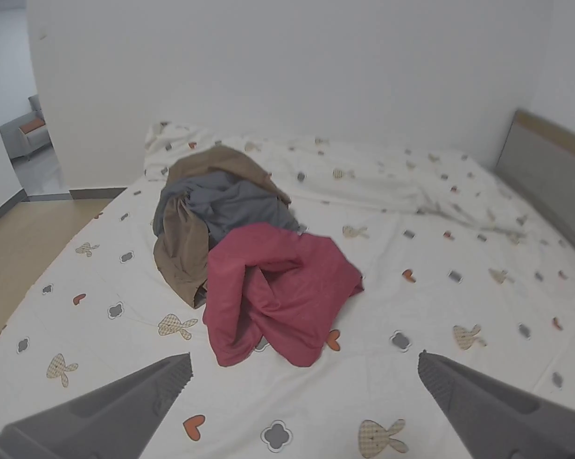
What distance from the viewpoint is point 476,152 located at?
116.3 centimetres

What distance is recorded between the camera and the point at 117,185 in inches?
56.64

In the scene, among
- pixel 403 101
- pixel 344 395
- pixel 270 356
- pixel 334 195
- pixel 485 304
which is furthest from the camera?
pixel 403 101

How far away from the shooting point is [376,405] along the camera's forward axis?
0.326 m

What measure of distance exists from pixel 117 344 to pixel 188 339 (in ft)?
0.519

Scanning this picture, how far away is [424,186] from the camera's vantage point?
78.0 centimetres

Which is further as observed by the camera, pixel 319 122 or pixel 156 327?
pixel 319 122

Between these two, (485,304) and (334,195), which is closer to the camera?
(485,304)

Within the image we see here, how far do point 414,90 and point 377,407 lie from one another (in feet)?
4.268

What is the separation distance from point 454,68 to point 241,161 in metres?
1.201

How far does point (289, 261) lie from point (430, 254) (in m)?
0.433

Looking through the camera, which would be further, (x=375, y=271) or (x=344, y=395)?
(x=375, y=271)

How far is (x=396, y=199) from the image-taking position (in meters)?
0.798

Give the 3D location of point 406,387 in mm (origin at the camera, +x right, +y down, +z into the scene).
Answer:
(207, 276, 346)

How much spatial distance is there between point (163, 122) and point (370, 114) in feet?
3.502

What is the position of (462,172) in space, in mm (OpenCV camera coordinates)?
(830, -282, 978)

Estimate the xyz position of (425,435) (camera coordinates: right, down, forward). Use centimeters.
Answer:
(21.8, 33.1, 27.4)

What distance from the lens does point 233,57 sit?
0.992m

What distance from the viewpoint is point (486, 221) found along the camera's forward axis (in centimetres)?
69.1

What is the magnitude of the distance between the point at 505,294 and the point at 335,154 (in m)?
0.837

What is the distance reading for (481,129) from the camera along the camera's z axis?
1.082m

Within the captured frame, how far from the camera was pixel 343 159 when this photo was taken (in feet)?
3.211

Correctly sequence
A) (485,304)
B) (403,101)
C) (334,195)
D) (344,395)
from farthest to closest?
(403,101) > (334,195) > (485,304) > (344,395)
